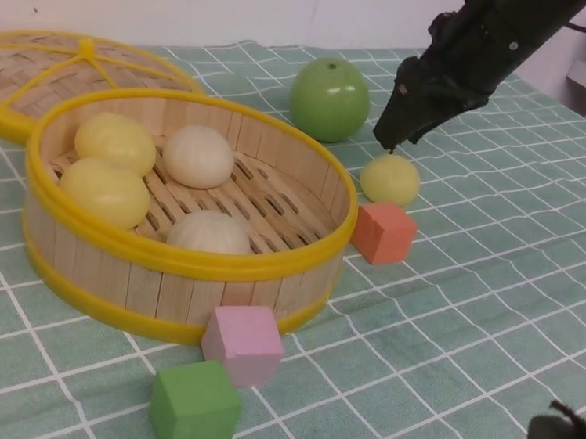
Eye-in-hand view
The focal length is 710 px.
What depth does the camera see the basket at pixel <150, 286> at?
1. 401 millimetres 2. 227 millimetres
1
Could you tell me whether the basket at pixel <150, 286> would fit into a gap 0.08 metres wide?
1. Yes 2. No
2
